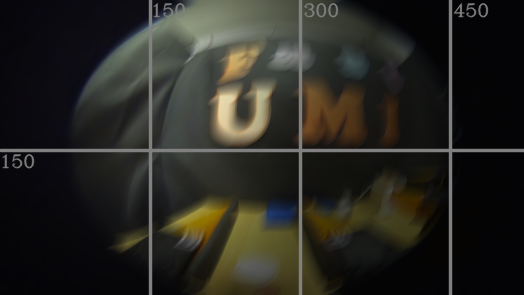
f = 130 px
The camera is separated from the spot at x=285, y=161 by 0.600 m.
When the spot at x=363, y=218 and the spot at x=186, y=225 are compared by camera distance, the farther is the spot at x=363, y=218.
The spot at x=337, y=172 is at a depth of 0.573 m.
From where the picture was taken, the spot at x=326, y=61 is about 0.538 m away.
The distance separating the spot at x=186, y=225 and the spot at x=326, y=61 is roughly 0.933 m.
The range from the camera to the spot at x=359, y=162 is 0.553 m.
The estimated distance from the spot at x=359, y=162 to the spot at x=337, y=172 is 0.147 m.
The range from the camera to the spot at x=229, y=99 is 0.627 m.
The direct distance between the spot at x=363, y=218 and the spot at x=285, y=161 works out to 0.497 m.
